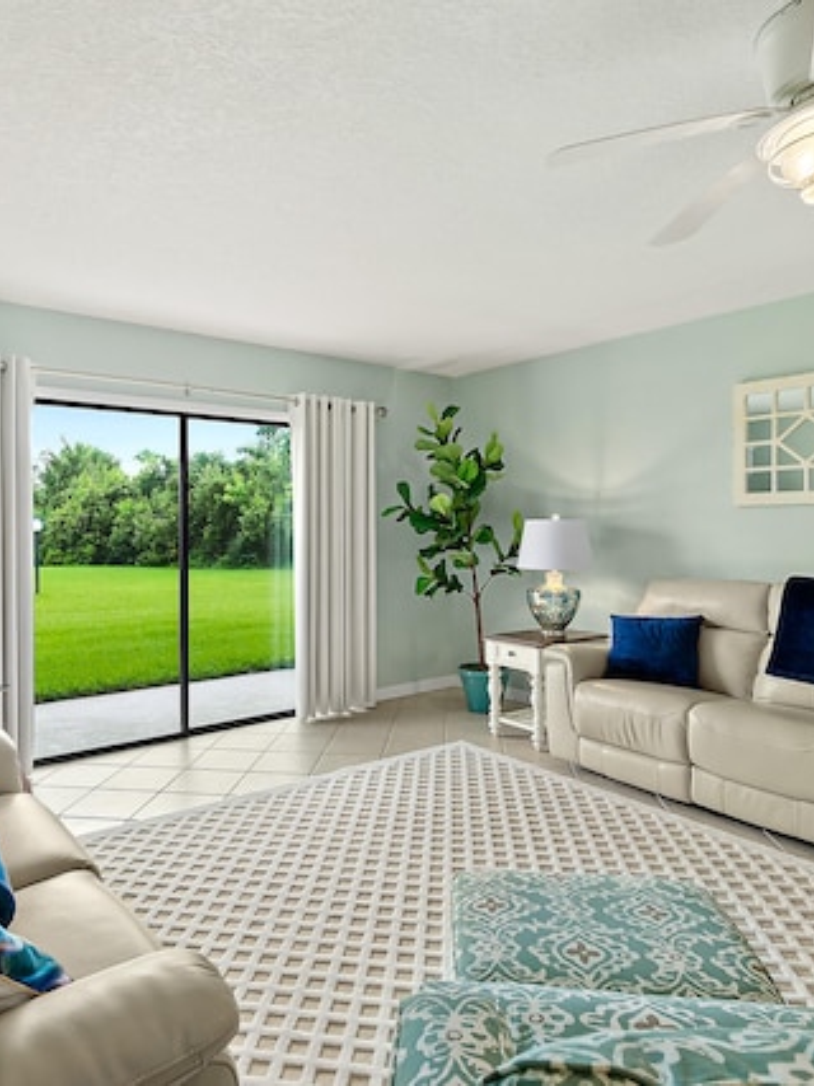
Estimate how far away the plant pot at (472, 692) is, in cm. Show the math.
Opposite edges: (473, 662), (475, 714)
Actual span ≈ 35.3 cm
Apparent span = sqrt((475 - 473)^2 + (714 - 662)^2) = 52 px
Focal length ≈ 760 px
Distance = focal length * actual span / apparent span = 760 * 35.3 / 52 = 515.9 cm
